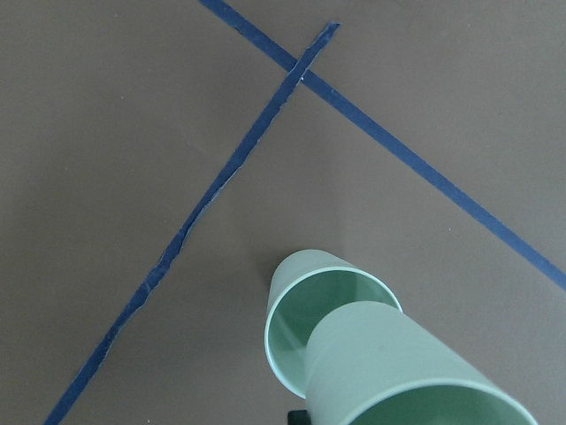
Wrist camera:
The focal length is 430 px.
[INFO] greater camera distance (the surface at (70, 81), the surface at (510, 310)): the surface at (510, 310)
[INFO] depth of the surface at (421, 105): 31.4 centimeters
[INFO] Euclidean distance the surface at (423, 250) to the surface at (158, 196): 19.6 centimeters
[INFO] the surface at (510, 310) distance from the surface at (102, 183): 32.2 centimeters
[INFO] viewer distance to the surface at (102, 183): 29.0 centimeters
